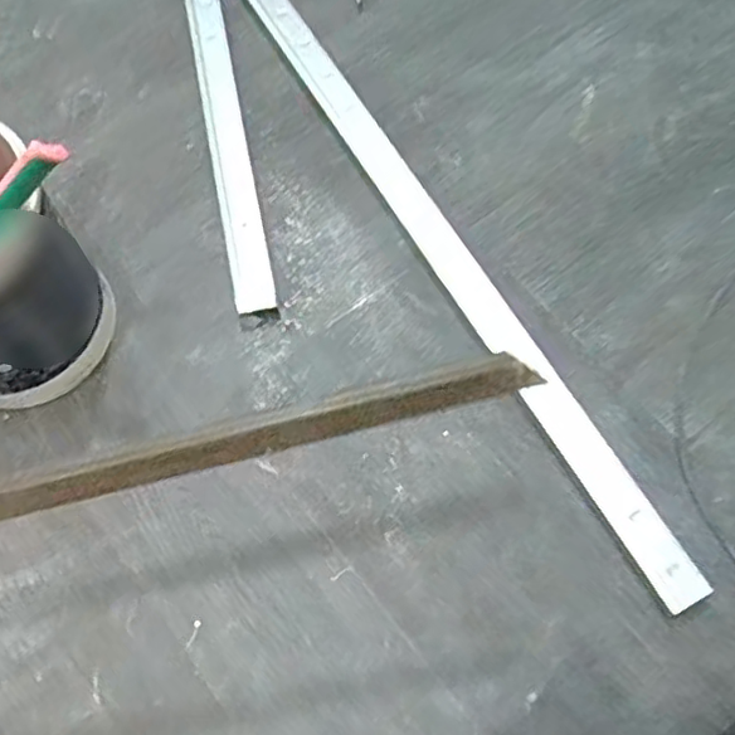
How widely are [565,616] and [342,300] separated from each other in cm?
35.4

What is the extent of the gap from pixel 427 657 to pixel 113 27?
0.784 metres

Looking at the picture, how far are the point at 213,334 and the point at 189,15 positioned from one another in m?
0.407

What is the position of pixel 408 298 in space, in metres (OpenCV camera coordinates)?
(0.039, -0.065, 0.723)

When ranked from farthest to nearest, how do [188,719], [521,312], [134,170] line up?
[134,170]
[521,312]
[188,719]

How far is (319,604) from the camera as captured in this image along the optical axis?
0.607m

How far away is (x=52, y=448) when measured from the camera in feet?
2.191

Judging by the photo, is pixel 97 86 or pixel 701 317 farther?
pixel 97 86

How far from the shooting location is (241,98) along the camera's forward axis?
0.815 m

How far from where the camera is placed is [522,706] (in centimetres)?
57.0

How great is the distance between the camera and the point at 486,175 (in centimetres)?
80.5

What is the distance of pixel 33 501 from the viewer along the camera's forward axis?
40.1 centimetres

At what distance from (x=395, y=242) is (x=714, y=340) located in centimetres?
32.0

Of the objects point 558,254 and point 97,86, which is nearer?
point 558,254

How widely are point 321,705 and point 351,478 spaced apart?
0.194 meters

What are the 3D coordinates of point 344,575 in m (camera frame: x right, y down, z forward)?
(-0.020, 0.180, 0.615)

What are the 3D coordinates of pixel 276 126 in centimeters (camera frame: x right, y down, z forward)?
(-9.8, -25.4, 80.5)

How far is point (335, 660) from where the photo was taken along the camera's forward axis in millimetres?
590

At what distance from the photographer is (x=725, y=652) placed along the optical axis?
0.586 meters

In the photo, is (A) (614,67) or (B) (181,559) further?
(A) (614,67)

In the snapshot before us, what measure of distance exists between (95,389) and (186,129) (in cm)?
30.7

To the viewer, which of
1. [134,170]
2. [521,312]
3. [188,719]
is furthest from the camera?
[134,170]

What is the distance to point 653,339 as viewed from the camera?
713 millimetres
